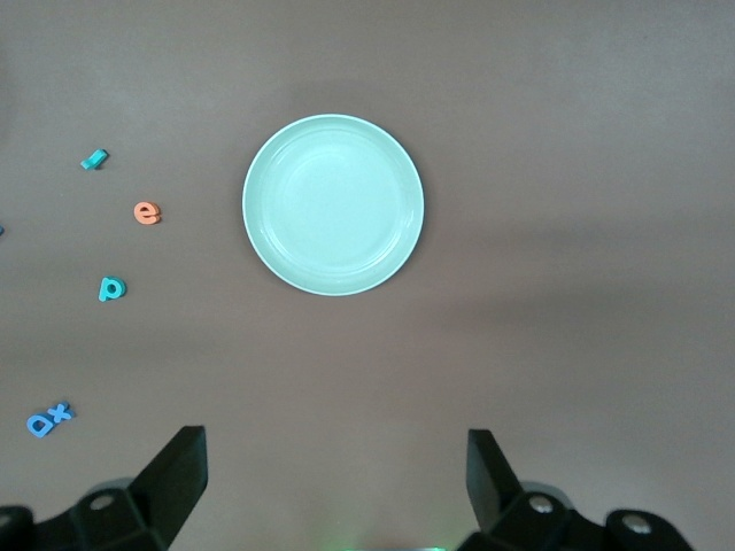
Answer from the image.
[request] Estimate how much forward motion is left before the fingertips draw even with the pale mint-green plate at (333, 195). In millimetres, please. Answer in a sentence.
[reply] Ignoring sideways offset, the pale mint-green plate at (333, 195) is ahead of the fingertips along the approach axis by 355 millimetres.
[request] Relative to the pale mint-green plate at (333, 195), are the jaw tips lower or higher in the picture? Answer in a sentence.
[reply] In the picture, the jaw tips appear lower than the pale mint-green plate at (333, 195).
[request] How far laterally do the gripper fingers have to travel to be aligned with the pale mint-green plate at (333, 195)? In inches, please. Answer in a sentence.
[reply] The off-center distance of the pale mint-green plate at (333, 195) from the gripper centerline is 1 inch left.
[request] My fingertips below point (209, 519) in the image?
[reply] No.
